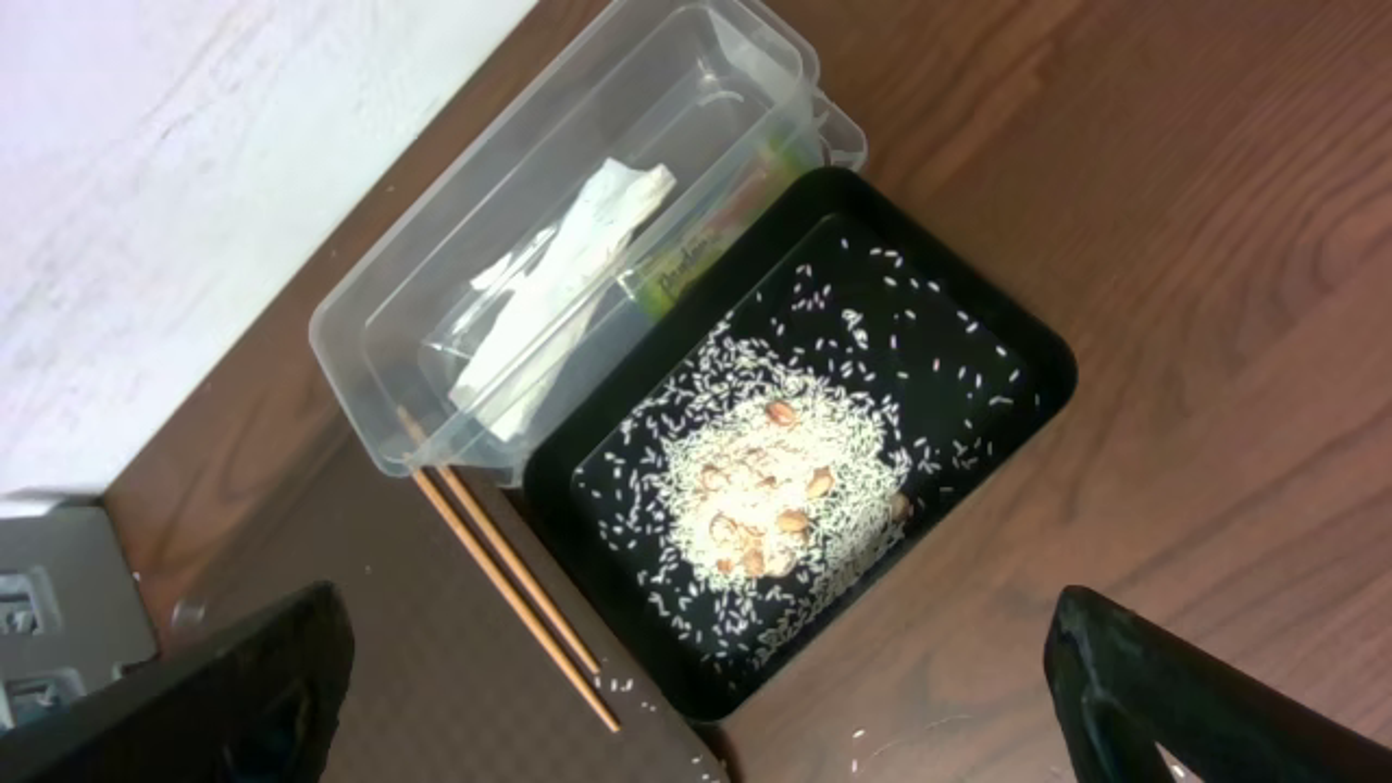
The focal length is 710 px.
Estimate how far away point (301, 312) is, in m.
0.577
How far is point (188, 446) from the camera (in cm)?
59.5
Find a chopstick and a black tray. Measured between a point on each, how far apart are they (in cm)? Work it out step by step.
Chopstick: at (562, 662), depth ≈ 43.1 cm
Black tray: at (979, 355), depth ≈ 38.3 cm
Offset in the image plane ≈ 30.0 cm
Depth offset = 43.1 − 38.3 = 4.8 cm
Total distance = √(offset in the image plane² + depth offset²) = √(30.0² + 4.8²) = 30.4 cm
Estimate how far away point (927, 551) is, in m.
0.374
